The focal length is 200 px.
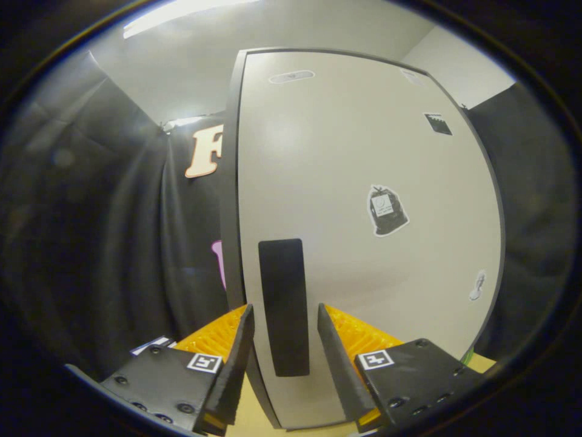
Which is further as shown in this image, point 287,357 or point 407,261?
point 407,261

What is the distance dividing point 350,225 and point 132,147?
0.943 meters

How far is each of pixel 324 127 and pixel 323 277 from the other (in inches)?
6.37

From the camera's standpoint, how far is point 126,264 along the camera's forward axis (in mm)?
540

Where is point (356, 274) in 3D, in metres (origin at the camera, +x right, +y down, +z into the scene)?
(0.056, 0.054, 0.156)

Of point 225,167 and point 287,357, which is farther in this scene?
point 225,167

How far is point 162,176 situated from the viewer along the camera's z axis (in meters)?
0.834

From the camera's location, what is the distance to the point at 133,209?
626 mm

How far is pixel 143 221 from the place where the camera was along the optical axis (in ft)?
2.225

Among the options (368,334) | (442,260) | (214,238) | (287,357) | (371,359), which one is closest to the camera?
(371,359)

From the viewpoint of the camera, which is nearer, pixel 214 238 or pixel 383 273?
pixel 383 273

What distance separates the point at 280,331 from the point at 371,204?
5.63 inches

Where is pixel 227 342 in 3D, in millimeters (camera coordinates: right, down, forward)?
(-32, 72, 78)

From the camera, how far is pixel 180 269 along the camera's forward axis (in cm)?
74.3

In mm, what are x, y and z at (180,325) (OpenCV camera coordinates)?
(-501, 548, 675)

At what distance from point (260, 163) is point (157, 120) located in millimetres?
1120

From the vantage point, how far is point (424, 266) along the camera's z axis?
0.511ft

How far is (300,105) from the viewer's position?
18.4 centimetres

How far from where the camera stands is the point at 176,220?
2.577ft

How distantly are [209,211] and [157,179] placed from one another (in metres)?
0.358

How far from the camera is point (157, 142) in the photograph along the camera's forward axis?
795mm

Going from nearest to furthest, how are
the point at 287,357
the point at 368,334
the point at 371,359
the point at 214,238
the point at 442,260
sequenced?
the point at 371,359 → the point at 368,334 → the point at 287,357 → the point at 442,260 → the point at 214,238

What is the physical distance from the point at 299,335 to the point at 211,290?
0.714 meters
